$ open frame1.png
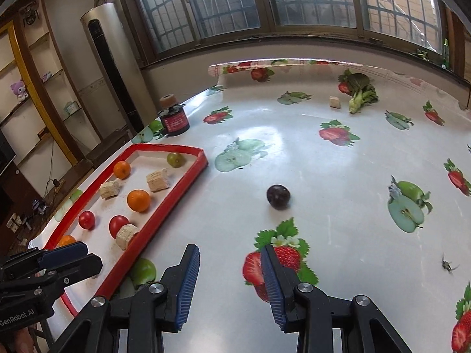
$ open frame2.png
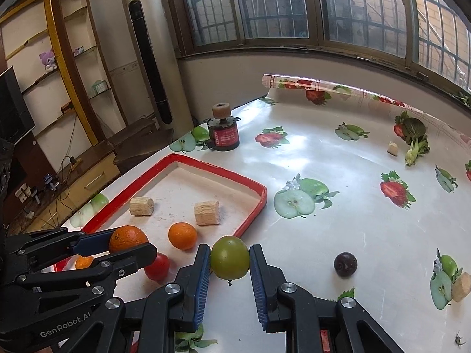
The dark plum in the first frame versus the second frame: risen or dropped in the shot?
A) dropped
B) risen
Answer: B
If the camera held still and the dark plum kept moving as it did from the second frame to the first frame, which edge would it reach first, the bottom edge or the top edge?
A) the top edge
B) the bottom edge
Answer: A
